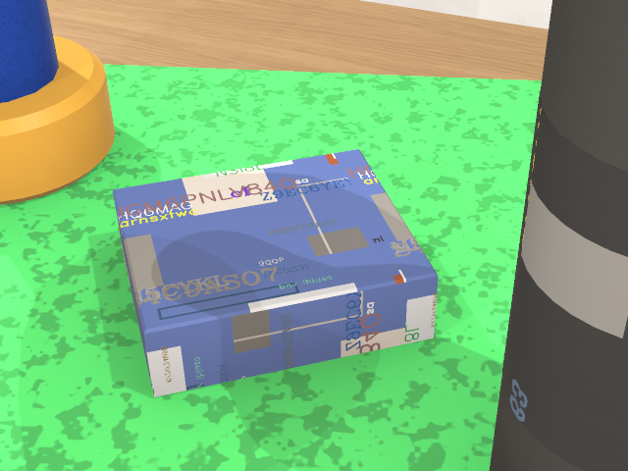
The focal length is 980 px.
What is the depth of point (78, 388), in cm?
29.1
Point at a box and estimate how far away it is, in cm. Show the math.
Location: (270, 270)
Edges: (131, 294), (412, 234)
Apparent size = sqrt((412 - 131)^2 + (294 - 234)^2) = 287 px
Actual size: about 8.7 cm
Depth = focal length * actual size / apparent size = 980 * 8.7 / 287 = 29.7 cm
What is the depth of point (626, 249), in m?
0.178
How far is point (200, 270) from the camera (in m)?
0.293
